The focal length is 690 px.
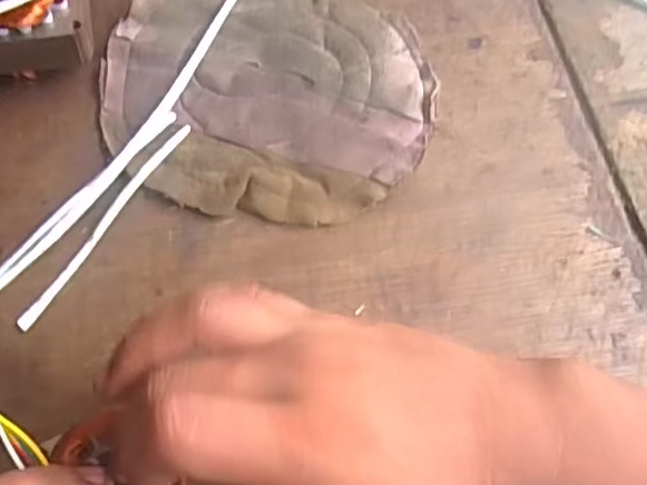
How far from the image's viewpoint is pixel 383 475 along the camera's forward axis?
21.3 centimetres

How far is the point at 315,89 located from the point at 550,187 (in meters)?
0.138

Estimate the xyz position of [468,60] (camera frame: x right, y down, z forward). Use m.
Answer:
(0.085, -0.108, 0.419)

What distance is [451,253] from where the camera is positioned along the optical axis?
36.7 cm

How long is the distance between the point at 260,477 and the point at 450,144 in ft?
0.800

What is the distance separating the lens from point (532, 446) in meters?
0.234

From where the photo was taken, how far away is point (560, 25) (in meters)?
0.443

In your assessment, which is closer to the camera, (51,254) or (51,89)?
(51,254)

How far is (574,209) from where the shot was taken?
15.18 inches

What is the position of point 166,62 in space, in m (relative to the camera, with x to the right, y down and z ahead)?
(-0.090, -0.103, 0.383)

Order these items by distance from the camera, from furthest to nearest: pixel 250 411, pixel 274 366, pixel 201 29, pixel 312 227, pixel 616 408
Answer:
pixel 201 29, pixel 312 227, pixel 616 408, pixel 274 366, pixel 250 411

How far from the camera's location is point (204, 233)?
35.0 cm

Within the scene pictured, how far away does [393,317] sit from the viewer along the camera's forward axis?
347 mm

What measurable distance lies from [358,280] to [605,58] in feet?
0.710

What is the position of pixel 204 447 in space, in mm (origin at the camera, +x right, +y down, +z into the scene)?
(-34, 58, 193)

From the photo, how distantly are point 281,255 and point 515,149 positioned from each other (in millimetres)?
146

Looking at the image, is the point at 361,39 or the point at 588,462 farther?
the point at 361,39

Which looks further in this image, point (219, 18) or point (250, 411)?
point (219, 18)

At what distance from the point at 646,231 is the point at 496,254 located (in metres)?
0.083

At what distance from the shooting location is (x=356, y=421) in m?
0.212

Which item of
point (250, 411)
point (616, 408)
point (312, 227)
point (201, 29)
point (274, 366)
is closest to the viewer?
point (250, 411)

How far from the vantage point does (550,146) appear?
0.400 meters

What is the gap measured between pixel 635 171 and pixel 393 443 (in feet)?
0.844
